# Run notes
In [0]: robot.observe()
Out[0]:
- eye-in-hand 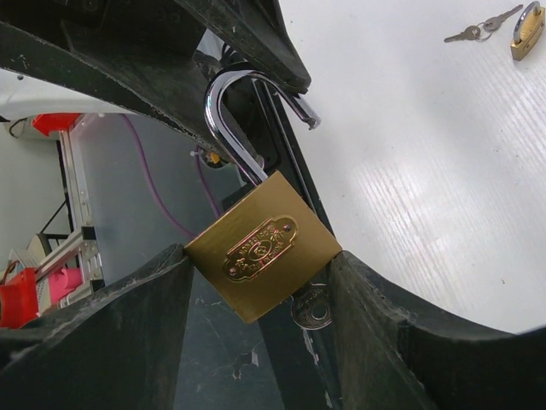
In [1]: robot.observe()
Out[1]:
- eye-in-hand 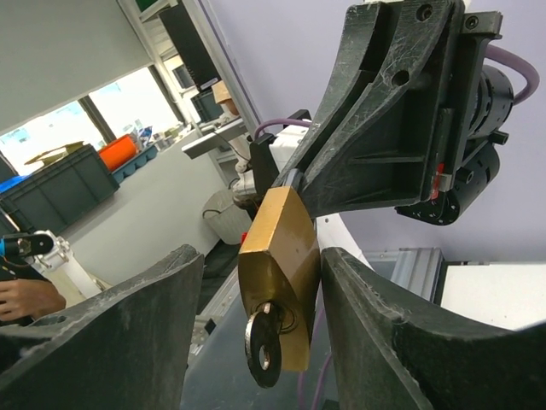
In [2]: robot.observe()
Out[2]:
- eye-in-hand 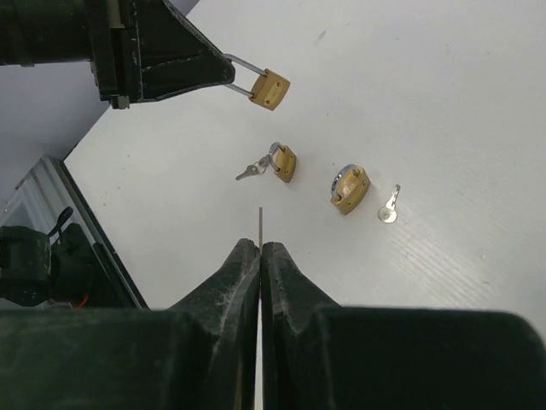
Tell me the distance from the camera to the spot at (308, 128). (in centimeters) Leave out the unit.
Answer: 47.0
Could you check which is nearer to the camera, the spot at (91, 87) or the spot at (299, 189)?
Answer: spot at (299, 189)
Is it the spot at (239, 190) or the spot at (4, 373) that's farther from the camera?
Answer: spot at (239, 190)
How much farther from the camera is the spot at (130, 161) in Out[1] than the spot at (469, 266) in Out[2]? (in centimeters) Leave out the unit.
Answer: 226.0
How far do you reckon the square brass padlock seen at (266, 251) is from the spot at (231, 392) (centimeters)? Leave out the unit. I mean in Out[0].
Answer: 48.1
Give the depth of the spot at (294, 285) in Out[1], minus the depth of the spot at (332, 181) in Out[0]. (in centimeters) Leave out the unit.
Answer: -35.7
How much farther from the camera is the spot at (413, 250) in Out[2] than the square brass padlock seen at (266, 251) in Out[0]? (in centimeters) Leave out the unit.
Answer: 23.8
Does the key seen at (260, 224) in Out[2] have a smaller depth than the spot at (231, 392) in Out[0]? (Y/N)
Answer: Y
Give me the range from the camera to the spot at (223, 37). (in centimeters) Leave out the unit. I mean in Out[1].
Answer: 75.1
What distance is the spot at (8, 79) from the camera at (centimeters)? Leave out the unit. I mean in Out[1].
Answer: 222.6
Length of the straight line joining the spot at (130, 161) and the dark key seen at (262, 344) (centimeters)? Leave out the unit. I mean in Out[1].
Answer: 273.5
